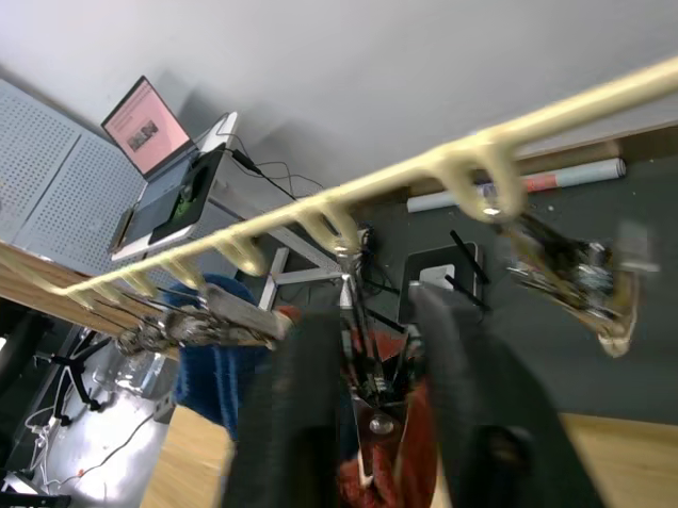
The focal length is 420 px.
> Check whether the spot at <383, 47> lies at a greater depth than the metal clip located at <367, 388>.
Yes.
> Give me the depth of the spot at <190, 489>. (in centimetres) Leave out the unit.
46.4
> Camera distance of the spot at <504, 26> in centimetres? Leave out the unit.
78.2
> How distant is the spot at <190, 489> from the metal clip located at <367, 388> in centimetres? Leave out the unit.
46.0
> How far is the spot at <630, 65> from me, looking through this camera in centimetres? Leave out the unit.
78.7
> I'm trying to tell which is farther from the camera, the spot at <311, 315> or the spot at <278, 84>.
spot at <278, 84>
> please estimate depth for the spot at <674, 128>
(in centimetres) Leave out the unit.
87.7
